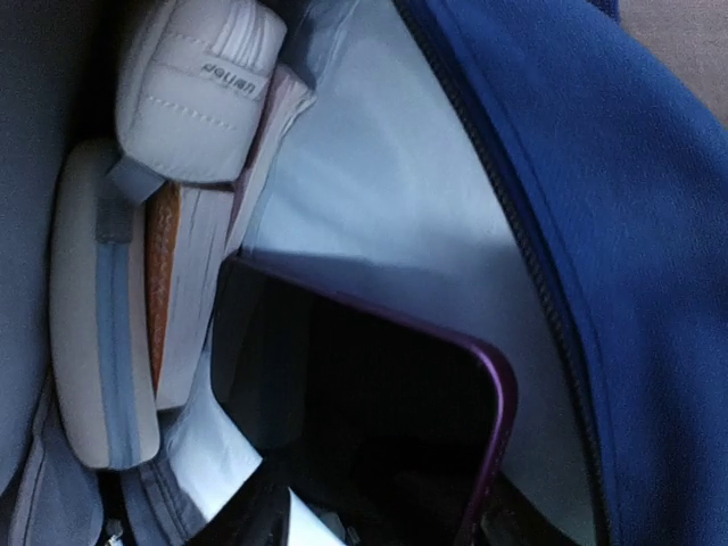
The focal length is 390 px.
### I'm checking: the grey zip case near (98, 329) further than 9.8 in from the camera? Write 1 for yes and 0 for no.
0

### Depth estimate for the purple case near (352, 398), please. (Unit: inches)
about 4.1 in

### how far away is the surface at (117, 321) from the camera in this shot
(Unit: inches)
about 6.2 in

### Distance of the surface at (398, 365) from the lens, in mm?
about 95 mm

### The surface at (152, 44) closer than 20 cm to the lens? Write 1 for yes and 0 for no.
1

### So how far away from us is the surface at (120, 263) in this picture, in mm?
about 159 mm

